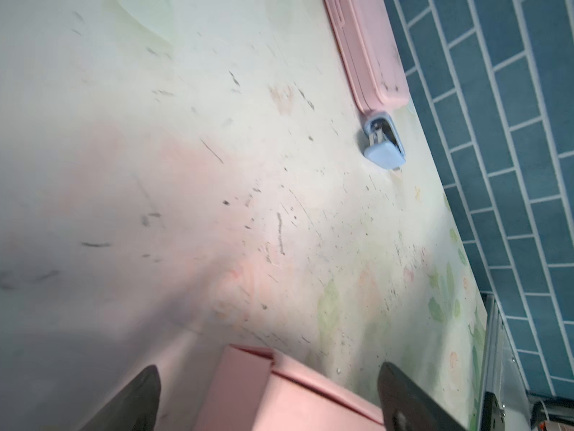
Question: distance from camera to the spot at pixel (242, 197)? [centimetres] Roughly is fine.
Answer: Roughly 16 cm from the viewpoint.

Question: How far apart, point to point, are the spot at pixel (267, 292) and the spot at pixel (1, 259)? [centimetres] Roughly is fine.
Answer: Straight line: 13 cm.

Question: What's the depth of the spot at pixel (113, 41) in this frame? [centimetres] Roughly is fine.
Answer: It's about 12 cm away.

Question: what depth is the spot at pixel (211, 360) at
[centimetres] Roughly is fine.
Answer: 12 cm.

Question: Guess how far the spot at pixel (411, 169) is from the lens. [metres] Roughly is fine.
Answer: 0.37 m, roughly.

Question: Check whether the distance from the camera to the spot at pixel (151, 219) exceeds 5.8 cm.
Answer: Yes

